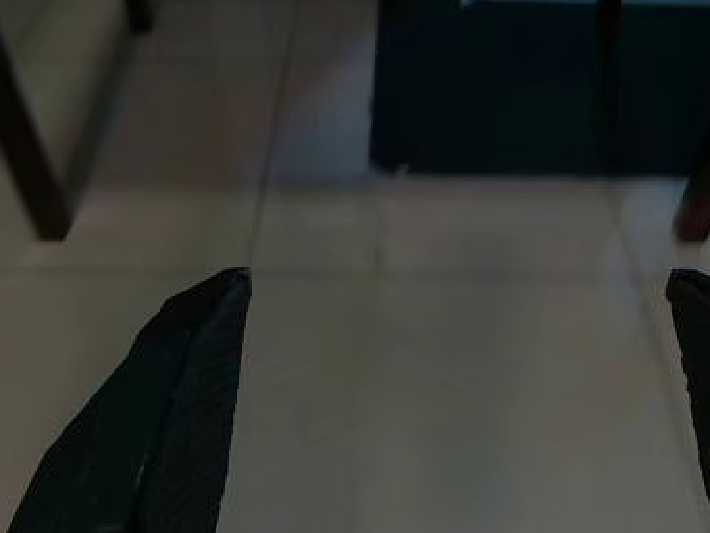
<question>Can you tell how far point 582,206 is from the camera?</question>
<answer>I'd say 109 cm.</answer>
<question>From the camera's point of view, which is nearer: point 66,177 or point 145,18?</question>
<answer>Looks like point 66,177.</answer>
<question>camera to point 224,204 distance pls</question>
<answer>About 111 cm from the camera.</answer>
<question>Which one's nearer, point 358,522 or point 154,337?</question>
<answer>Looks like point 154,337.</answer>
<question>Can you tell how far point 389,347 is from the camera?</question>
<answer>Depth: 95 cm.</answer>
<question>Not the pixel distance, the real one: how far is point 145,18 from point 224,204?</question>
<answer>About 51 cm.</answer>
